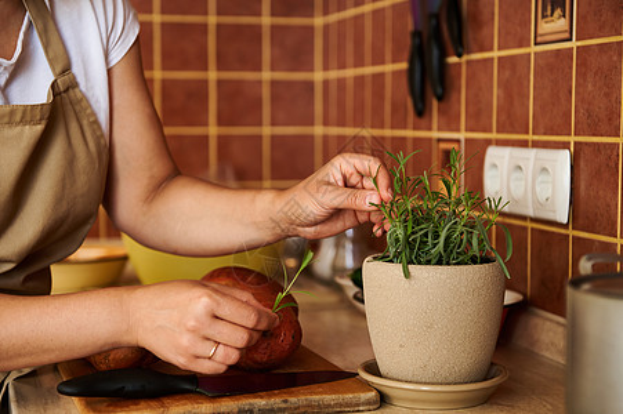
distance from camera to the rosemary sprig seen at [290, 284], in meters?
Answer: approximately 1.35 meters
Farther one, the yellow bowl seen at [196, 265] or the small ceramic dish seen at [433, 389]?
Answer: the yellow bowl
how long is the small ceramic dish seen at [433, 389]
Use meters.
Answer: approximately 0.13 meters
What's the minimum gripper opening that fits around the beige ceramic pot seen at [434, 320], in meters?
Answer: approximately 0.12 meters
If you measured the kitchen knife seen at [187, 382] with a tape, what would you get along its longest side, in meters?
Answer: approximately 0.28 meters
